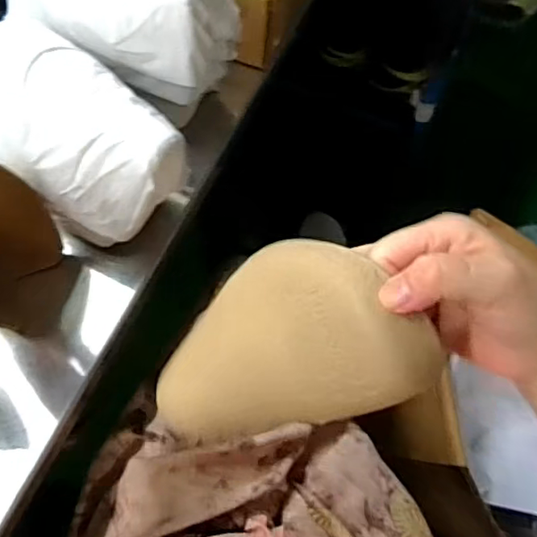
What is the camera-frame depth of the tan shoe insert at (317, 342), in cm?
32.9
